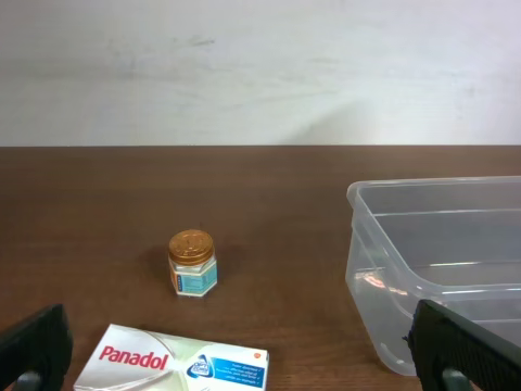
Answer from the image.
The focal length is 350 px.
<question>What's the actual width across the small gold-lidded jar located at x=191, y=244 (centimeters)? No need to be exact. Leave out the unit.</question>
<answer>4</answer>
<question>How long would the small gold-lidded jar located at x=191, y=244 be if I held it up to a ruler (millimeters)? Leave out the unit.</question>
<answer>59</answer>
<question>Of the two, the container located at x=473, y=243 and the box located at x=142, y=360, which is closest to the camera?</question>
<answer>box</answer>
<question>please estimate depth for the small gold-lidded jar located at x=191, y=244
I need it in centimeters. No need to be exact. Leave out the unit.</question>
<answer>31</answer>
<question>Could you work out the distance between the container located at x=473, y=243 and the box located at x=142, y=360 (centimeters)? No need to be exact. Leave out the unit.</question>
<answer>33</answer>
